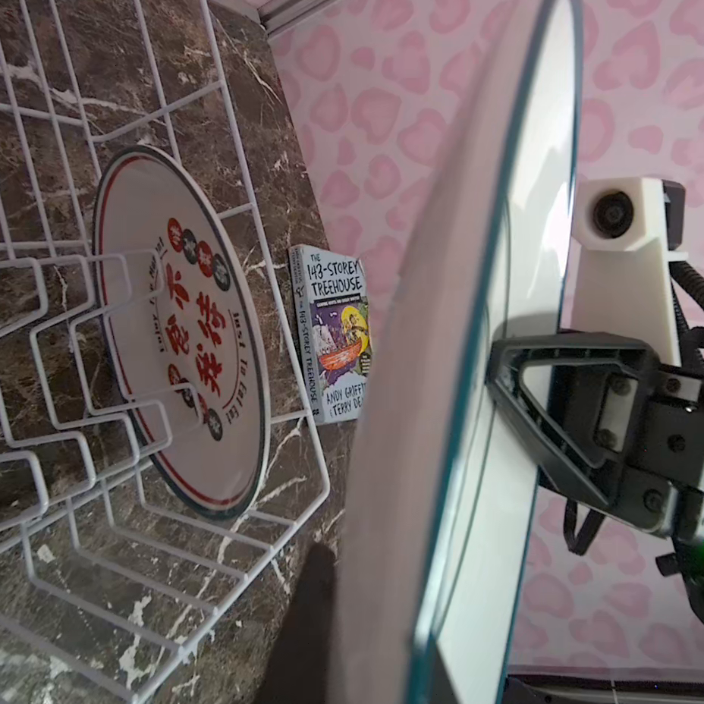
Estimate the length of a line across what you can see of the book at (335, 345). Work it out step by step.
Real size: about 19.6 cm
Opposite edges: (325, 250), (344, 421)
Apparent size = sqrt((344 - 325)^2 + (421 - 250)^2) = 172 px
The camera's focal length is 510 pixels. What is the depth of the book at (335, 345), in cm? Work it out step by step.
Depth = focal length * real size / apparent size = 510 * 19.6 / 172 = 58.1 cm
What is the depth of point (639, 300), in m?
0.236
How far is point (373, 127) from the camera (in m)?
0.745
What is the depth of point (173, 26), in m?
0.518
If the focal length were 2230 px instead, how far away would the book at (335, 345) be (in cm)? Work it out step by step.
Depth = focal length * real size / apparent size = 2230 * 19.6 / 172 = 254.1 cm
